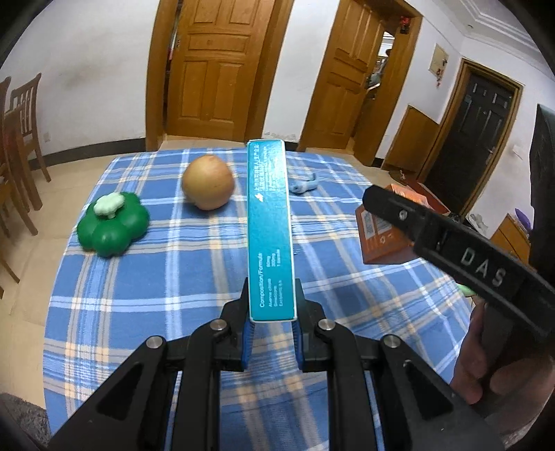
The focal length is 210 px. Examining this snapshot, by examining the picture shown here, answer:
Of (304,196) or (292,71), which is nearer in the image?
(304,196)

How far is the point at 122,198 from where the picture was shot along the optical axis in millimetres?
189

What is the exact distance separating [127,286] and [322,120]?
90.10 inches

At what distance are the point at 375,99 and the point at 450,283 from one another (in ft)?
7.821

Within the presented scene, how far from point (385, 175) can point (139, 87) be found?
2.595 metres

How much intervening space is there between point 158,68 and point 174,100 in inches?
18.00

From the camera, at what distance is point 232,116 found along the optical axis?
170.2 cm

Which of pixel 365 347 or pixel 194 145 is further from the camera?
pixel 194 145

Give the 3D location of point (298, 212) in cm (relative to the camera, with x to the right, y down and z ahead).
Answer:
(3.2, -2.5, 29.8)

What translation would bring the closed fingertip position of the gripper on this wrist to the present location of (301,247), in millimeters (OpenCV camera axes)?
(30, -14, 117)

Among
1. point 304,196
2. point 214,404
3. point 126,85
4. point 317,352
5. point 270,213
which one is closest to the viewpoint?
point 214,404

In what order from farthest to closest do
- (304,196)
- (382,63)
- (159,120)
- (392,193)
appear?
1. (382,63)
2. (159,120)
3. (304,196)
4. (392,193)

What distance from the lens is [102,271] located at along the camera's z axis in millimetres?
159

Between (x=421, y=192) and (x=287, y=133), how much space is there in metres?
1.782

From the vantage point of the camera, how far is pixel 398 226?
0.102 metres

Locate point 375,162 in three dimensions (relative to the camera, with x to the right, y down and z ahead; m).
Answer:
(1.197, -0.798, 2.264)

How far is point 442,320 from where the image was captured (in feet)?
0.650

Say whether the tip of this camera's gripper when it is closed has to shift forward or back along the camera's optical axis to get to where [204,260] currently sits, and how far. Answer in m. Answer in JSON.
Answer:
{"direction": "forward", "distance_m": 0.072}

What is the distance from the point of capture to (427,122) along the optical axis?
74.09 inches

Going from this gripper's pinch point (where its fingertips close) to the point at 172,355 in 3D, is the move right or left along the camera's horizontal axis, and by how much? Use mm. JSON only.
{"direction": "left", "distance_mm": 37}

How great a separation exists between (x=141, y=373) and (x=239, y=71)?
6.426 feet

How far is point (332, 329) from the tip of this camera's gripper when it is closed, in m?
0.062

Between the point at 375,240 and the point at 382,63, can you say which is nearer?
the point at 375,240

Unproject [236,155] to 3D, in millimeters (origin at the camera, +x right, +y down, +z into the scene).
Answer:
(-74, -142, 388)

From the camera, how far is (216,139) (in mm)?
1835

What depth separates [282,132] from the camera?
1.718 meters

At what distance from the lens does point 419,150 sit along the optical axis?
2186 millimetres
